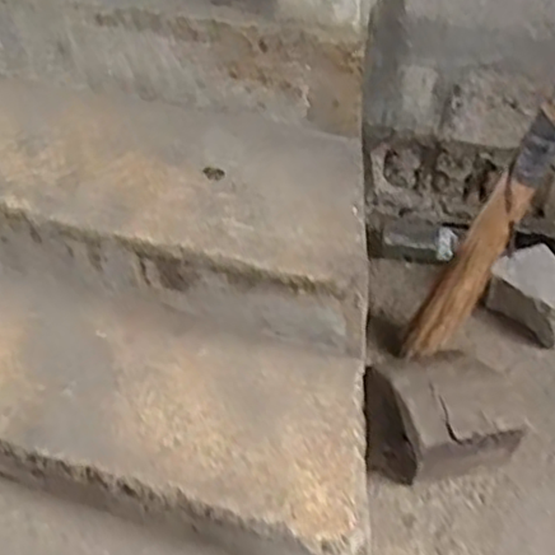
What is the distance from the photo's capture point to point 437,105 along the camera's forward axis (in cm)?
147.2

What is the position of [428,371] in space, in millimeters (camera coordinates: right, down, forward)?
(292, 181, 1416)

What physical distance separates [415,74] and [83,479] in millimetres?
983

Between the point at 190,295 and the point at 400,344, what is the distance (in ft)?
1.510

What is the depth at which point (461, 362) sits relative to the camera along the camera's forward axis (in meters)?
1.461

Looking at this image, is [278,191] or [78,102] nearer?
[278,191]

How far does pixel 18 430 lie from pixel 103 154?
1.839ft

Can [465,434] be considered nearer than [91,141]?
Yes

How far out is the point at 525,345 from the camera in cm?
153.1

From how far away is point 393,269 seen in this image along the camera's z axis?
1.684 meters

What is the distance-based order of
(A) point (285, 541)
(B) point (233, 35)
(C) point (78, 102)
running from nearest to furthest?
(A) point (285, 541) < (B) point (233, 35) < (C) point (78, 102)

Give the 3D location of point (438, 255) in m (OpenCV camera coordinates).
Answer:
(0.360, -0.049, 1.651)

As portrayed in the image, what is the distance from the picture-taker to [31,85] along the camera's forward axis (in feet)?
5.150

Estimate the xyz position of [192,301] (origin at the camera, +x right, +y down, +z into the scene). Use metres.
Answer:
(-0.163, 0.046, 1.397)

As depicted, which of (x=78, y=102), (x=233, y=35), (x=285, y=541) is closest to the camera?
(x=285, y=541)

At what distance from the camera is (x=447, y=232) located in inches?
64.59

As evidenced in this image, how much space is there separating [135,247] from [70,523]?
547mm

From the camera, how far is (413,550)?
130.2 centimetres

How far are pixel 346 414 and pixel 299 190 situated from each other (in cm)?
42.5

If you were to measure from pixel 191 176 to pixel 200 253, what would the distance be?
0.193 meters

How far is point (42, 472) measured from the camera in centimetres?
130.7

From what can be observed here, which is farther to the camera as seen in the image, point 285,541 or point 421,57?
point 421,57

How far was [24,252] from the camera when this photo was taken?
147.1 centimetres
